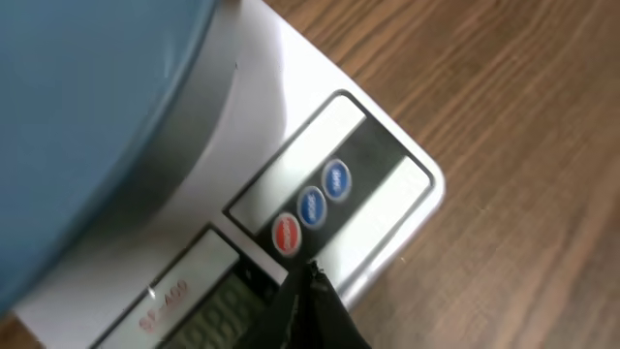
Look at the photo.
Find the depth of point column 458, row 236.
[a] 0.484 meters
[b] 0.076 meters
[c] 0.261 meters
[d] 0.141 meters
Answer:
[d] 0.141 meters
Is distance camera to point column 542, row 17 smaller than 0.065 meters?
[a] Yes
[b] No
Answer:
[b] No
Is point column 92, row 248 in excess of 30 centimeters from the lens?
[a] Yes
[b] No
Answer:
[b] No
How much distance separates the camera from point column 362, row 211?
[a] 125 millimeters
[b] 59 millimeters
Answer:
[a] 125 millimeters
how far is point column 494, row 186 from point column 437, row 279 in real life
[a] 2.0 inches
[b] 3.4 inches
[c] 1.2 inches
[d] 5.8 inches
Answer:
[a] 2.0 inches
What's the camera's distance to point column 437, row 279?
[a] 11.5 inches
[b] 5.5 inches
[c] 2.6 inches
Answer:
[b] 5.5 inches
